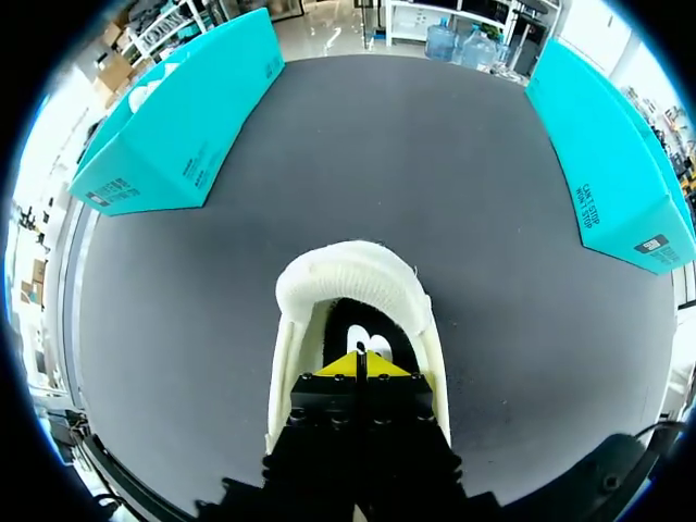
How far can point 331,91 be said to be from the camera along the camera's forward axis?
0.773 feet

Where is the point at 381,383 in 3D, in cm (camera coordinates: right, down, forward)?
(0.7, 4.4, 7.9)

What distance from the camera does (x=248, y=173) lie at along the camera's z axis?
0.686 feet

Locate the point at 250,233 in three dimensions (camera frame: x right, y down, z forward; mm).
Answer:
(-104, -32, 192)

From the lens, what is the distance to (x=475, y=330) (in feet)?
0.529

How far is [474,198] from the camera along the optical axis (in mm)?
187

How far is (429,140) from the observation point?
0.205 m

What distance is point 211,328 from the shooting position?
6.81 inches

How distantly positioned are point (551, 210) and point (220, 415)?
0.401 metres

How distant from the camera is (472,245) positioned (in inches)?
6.98

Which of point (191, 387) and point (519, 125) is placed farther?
point (519, 125)

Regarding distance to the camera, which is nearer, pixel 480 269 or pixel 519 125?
pixel 480 269

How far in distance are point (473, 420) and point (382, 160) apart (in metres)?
0.248

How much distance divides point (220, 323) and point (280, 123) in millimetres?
234

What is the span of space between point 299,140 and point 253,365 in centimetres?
22.7

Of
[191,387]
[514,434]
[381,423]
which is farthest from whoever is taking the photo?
[191,387]

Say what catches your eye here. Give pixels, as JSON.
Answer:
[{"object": "dark insole", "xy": [364, 333]}, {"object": "padded heel collar", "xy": [349, 272]}]

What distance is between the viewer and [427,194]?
19.0cm
